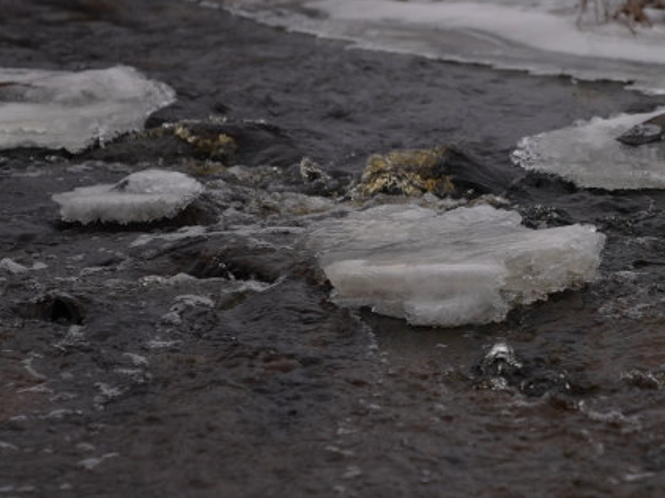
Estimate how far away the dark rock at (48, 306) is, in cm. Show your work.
Endpoints: (20, 305), (85, 318)
True span ~ 23.7 cm
Span in pixels = sqrt((85 - 20)**2 + (318 - 305)**2) = 66 px
Focal length ~ 1110 px
Depth = focal length * true span / span in pixels = 1110 * 23.7 / 66 = 398.6 cm
